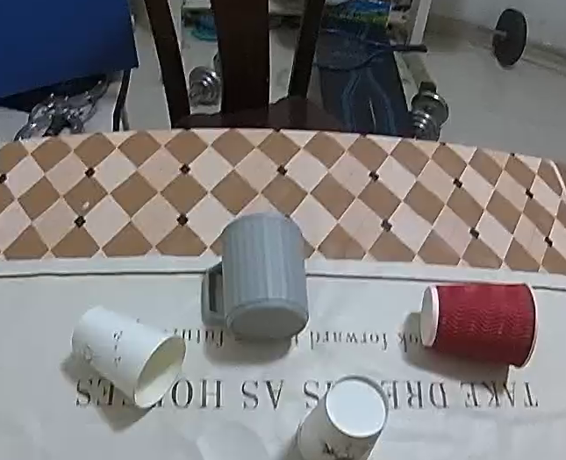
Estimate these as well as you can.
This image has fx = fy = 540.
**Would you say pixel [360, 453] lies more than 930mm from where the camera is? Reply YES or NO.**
NO

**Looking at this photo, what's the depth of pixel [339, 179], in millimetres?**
681

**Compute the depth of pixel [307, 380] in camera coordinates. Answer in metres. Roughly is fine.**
0.50

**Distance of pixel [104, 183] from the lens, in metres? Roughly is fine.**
0.64

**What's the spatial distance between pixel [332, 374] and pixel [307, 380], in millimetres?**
26

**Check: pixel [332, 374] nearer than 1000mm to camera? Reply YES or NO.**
YES

